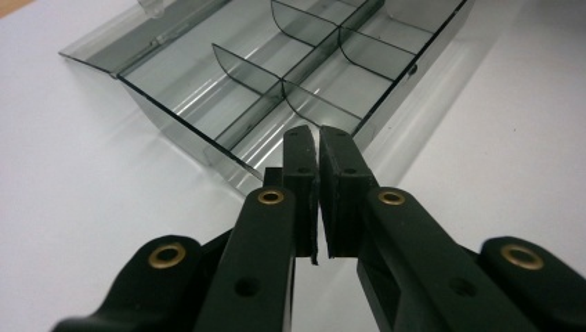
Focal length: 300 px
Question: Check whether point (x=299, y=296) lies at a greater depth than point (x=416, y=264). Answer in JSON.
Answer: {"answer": true}

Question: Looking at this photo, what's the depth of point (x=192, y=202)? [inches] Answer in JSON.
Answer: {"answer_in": 6.5}

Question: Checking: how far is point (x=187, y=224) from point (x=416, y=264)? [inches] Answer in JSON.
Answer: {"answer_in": 5.2}

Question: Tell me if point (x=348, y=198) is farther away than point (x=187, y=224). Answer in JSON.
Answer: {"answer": false}

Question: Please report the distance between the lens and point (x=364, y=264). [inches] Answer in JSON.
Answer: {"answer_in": 3.3}

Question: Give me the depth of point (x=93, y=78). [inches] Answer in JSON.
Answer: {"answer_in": 8.9}

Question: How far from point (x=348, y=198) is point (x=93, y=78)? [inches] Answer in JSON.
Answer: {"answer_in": 9.2}

